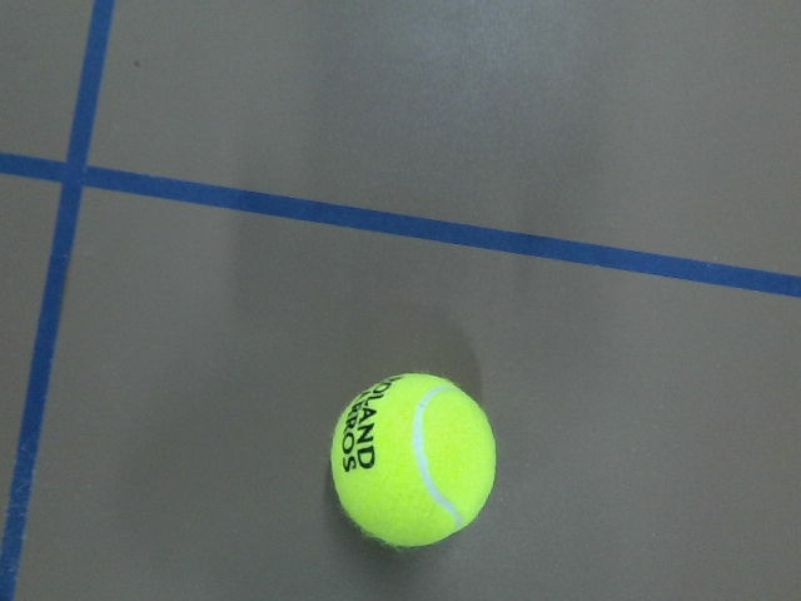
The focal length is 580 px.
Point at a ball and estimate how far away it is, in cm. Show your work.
Pixel: (413, 447)
Opposite edges: (413, 373), (413, 545)
Size in the image = 545 − 373 = 172 px
Actual size ≈ 6.6 cm
Distance = focal length × actual size ÷ size in the image = 580 × 6.6 ÷ 172 = 22.3 cm
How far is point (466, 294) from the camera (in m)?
0.279
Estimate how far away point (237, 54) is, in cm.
27.7
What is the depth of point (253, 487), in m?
0.280
